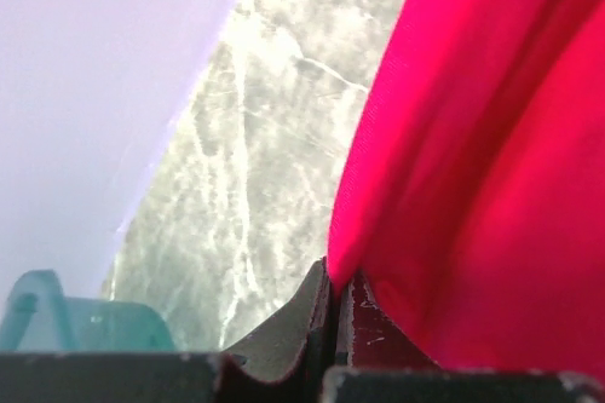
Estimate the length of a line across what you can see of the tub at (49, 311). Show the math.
Actual size ≈ 10.8 cm
Opposite edges: (4, 311), (156, 311)
Size in pixels = 156 − 4 = 152 px
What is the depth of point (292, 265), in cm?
27.2
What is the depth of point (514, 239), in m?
0.168
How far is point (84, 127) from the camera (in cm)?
33.8
